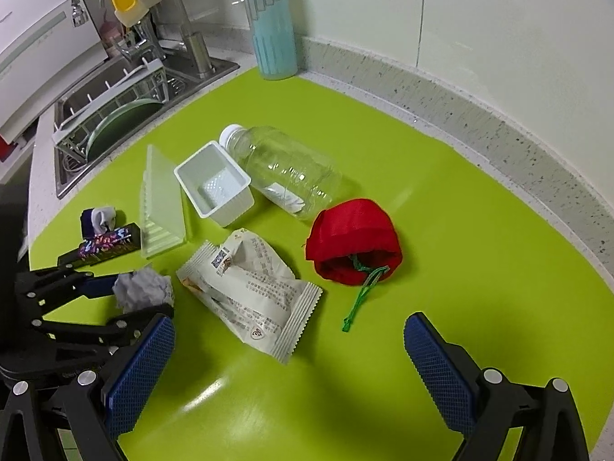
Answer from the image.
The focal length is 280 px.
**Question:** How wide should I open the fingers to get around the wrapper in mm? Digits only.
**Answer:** 65

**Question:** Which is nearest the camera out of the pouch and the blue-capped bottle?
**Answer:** pouch

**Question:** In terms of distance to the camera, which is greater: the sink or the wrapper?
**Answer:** sink

